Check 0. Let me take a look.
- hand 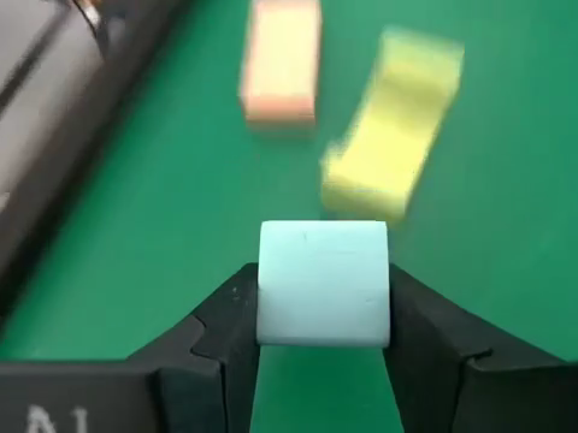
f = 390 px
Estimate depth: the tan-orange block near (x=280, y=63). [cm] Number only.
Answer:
16.7
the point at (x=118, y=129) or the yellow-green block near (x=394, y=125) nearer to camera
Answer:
yellow-green block near (x=394, y=125)
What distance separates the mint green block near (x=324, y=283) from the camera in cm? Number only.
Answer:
9.2
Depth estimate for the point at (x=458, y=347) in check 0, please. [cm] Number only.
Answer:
6.2
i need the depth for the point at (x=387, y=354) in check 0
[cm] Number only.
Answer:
9.5
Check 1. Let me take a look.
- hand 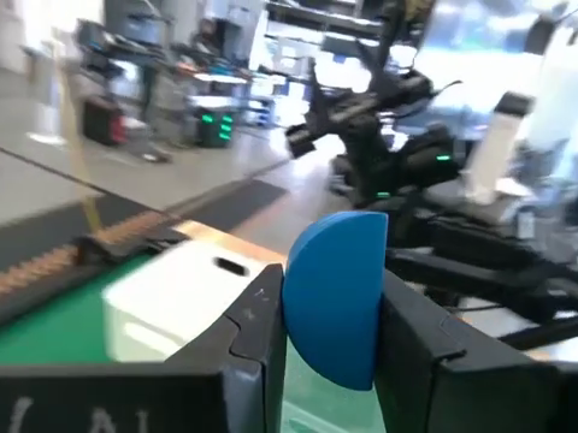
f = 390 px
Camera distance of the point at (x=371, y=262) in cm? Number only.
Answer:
8.6
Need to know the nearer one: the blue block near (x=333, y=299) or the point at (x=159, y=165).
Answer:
blue block near (x=333, y=299)
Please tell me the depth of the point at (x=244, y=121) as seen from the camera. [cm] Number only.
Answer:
501.7
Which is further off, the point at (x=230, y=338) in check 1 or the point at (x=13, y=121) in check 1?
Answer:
point at (x=13, y=121) in check 1
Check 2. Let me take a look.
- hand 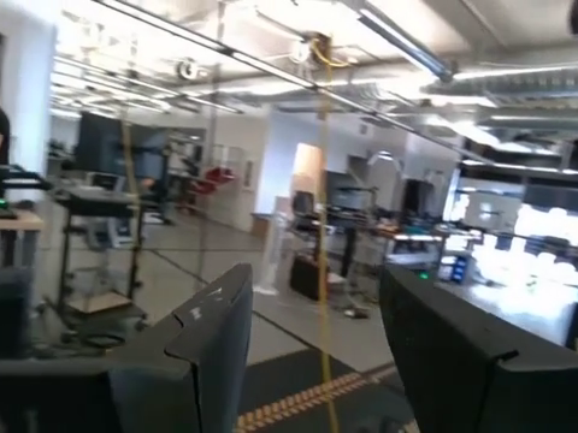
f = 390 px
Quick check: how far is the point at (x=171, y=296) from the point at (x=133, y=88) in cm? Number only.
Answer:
302.3
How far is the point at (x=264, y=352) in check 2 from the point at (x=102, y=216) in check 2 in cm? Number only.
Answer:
148.3
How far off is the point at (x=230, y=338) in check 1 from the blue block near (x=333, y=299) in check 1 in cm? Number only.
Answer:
2.9
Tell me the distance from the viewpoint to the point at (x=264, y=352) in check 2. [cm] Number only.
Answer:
285.4
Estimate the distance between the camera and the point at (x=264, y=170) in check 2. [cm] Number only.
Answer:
603.4
